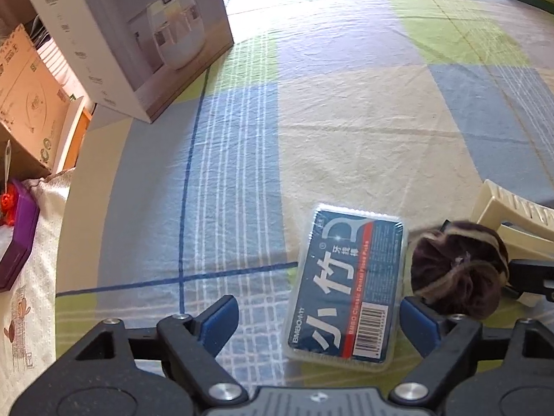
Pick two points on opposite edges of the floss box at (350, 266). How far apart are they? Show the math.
Real span: about 8.0 cm
Edge pixels: (335, 364), (359, 210)
Span in the image = sqrt((359 - 335)^2 + (364 - 210)^2) = 156 px
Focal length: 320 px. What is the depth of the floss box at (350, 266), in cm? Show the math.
Depth = focal length * real span / span in the image = 320 * 8.0 / 156 = 16.4 cm
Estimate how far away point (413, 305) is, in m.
0.126
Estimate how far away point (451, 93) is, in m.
0.246
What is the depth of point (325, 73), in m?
0.263
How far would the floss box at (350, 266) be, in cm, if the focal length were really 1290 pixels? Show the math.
Depth = focal length * real span / span in the image = 1290 * 8.0 / 156 = 66.2 cm
